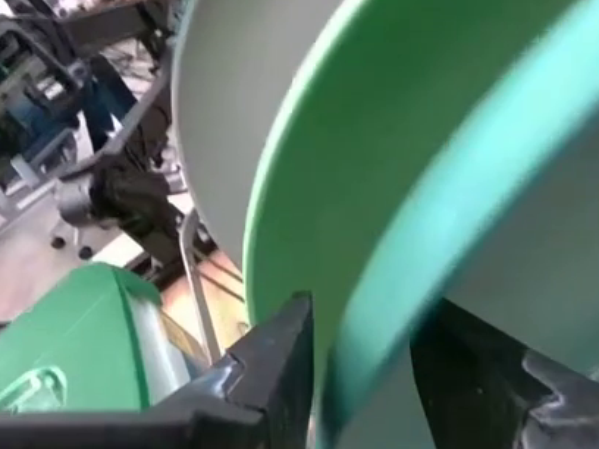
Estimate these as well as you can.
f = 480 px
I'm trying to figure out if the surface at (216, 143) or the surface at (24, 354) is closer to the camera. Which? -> surface at (24, 354)
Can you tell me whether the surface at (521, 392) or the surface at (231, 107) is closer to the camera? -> surface at (521, 392)
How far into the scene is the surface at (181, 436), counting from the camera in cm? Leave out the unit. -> 3.4
